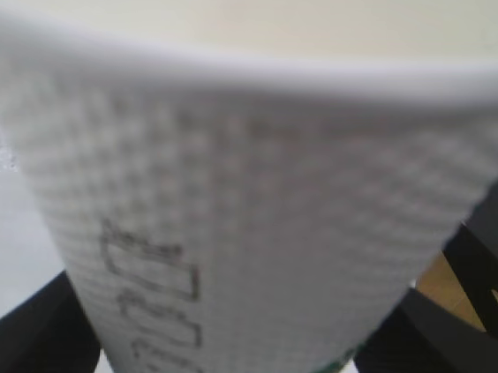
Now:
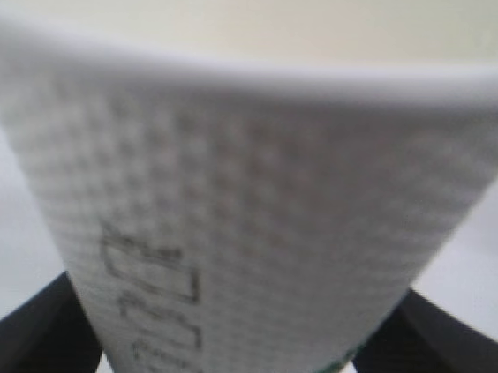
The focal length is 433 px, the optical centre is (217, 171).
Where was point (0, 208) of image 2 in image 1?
out of view
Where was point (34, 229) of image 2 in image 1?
out of view
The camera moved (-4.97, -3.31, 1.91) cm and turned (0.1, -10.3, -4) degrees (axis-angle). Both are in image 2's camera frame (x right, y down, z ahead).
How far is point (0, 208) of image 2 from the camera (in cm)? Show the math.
In image 1: out of view, so can't triangulate
Estimated depth ≈ 35.9 cm
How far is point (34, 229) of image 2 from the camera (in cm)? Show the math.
In image 1: out of view, so can't triangulate
Estimated depth ≈ 34.0 cm
